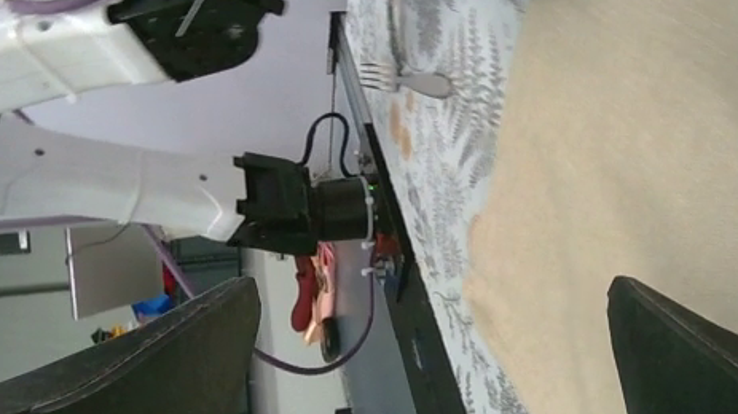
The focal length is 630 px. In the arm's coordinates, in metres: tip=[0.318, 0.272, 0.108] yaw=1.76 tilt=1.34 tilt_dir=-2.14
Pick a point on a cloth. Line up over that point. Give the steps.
Cloth: pixel (726, 118)
Going straight down, the gripper lands at: (735, 264)
Offset right in the image ≈ -0.006 m
Offset up in the image ≈ 0.041 m
Image right, in the arm's axes = (cos(yaw), sin(yaw)) = (cos(1.76), sin(1.76)) = (-0.188, 0.982)
Image up, in the arm's axes = (-sin(yaw), cos(yaw)) = (-0.982, -0.188)
Move = offset right × image right + offset up × image up = -0.006 × (-0.188, 0.982) + 0.041 × (-0.982, -0.188) = (-0.039, -0.014) m
Goal = tip + move = (0.318, 0.272) + (-0.039, -0.014) = (0.279, 0.258) m
Length of the move = √((-0.039)² + (-0.014)²) = 0.041 m
Lined up before the move (within 0.02 m)? 0.041 ≥ 0.02, so no
